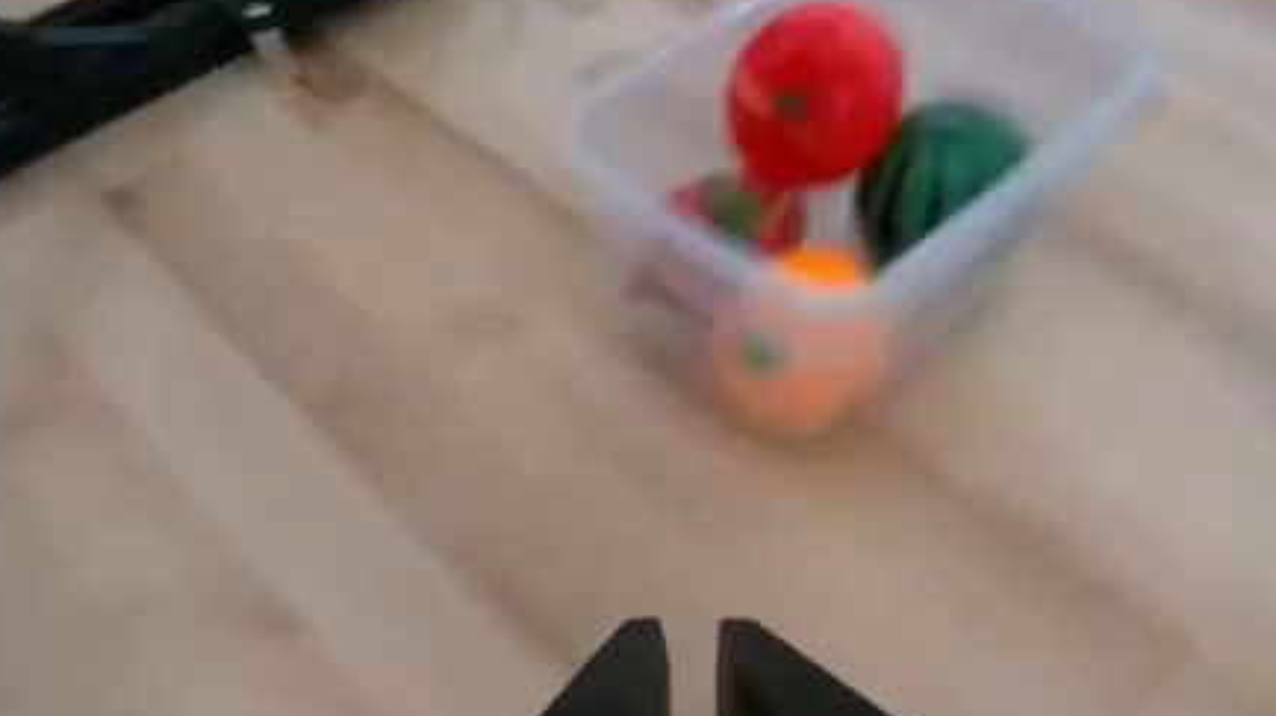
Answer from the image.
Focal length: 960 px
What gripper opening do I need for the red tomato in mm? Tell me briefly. I'd estimate 60 mm.
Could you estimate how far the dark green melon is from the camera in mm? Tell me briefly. I'd say 308 mm.
